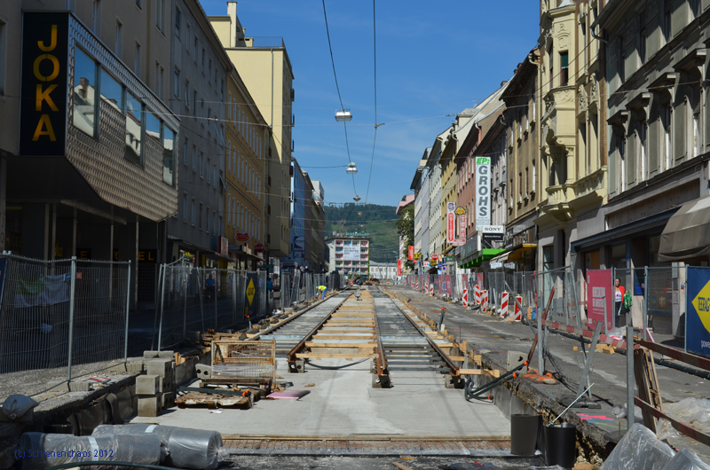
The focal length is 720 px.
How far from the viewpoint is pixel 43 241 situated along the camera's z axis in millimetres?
20266

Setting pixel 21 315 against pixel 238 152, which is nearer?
pixel 21 315

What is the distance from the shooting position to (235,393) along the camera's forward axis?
12.0 meters

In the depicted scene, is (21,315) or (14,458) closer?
(14,458)

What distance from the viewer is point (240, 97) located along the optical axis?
55188mm

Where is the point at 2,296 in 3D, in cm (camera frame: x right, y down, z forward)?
(-377, 66, 766)

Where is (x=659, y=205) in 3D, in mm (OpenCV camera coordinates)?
(8917, -870, 20984)

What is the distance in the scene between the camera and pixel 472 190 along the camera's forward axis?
6094 centimetres

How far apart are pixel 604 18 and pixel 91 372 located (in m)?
22.2

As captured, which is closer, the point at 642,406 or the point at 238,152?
the point at 642,406

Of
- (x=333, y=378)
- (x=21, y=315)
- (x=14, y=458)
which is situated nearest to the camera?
(x=14, y=458)

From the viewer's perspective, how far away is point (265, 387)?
12656 millimetres

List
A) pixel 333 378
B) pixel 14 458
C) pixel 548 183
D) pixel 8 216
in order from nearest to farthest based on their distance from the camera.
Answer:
pixel 14 458 < pixel 333 378 < pixel 8 216 < pixel 548 183

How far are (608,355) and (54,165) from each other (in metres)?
14.3

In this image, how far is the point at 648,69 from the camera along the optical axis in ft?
71.4

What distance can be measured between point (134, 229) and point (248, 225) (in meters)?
30.2

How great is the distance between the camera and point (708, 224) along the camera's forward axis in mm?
15969

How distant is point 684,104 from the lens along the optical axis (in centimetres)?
1925

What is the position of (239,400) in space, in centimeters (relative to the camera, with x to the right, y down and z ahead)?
(-182, 260, 1127)

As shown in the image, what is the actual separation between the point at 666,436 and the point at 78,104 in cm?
1666

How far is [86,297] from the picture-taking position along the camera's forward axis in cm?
1030

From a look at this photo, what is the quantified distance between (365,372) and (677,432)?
35.9 feet

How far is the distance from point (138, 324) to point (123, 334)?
242 inches
